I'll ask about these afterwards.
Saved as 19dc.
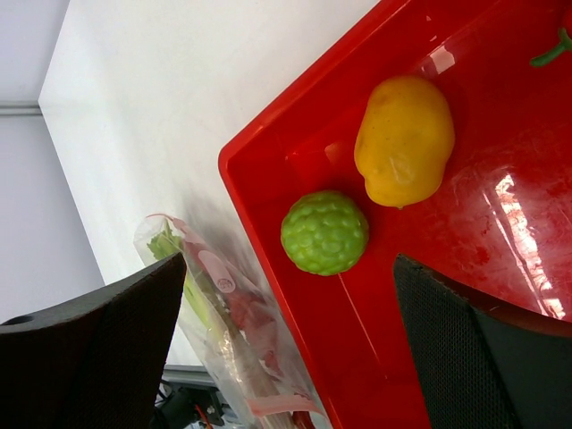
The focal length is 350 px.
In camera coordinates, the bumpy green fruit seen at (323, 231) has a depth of 290mm.
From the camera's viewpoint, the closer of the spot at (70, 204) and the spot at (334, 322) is the spot at (334, 322).
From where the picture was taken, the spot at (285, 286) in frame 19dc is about 328mm away.
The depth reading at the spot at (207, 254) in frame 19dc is 412mm.
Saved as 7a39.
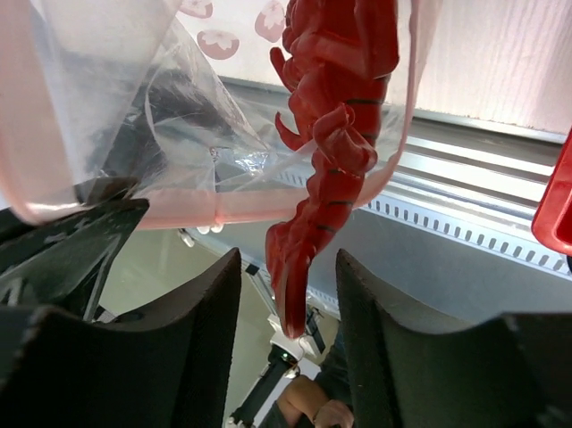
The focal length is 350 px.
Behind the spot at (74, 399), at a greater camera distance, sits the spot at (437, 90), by 224mm.
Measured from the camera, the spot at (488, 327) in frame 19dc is 76mm away.
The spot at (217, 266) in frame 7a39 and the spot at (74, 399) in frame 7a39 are 81mm apart.
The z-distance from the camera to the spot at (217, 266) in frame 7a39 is 124mm.
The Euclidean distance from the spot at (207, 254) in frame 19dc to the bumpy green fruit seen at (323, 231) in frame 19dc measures 177mm.
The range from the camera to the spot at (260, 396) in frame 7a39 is 951mm.
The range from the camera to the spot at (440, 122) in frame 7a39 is 287mm.
